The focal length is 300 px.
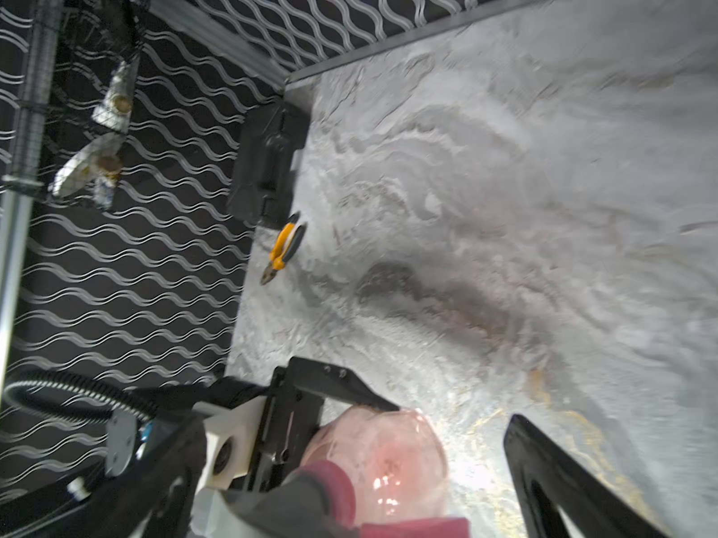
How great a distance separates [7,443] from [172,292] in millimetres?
359

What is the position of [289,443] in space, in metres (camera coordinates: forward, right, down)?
(0.233, -0.054, 0.124)

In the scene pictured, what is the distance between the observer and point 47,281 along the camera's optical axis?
551 millimetres

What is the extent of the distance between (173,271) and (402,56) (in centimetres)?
62.5

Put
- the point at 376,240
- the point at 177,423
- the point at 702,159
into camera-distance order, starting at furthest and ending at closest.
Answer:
the point at 376,240
the point at 702,159
the point at 177,423

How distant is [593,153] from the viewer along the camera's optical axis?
28.2 cm

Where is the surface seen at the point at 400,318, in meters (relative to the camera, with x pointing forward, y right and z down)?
(0.414, 0.056, 0.062)

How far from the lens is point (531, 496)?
3.33 inches

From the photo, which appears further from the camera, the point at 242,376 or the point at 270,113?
the point at 242,376

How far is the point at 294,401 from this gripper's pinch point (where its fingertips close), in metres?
0.162

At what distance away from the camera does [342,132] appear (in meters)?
0.541

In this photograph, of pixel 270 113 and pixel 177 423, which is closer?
pixel 177 423

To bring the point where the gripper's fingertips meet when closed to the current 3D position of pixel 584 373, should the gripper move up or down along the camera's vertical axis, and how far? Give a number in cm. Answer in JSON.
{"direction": "down", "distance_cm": 3.8}

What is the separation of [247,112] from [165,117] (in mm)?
164

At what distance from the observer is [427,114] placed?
418 mm

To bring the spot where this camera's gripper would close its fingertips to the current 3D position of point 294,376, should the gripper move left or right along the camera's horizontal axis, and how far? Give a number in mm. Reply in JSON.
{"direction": "left", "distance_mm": 52}

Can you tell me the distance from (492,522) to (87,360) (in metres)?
0.758

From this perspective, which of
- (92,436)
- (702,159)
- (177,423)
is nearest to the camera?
(177,423)

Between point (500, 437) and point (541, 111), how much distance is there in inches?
12.63

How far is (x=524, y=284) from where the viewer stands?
1.021 feet

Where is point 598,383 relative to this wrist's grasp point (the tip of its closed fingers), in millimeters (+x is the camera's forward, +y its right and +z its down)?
(168, 208, 44)

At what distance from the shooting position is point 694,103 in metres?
0.240

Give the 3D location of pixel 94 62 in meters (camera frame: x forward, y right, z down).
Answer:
(0.522, -0.466, -0.339)

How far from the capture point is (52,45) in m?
0.472

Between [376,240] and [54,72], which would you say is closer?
[376,240]

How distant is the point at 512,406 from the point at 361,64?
1.758 ft

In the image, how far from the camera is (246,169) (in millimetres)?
653
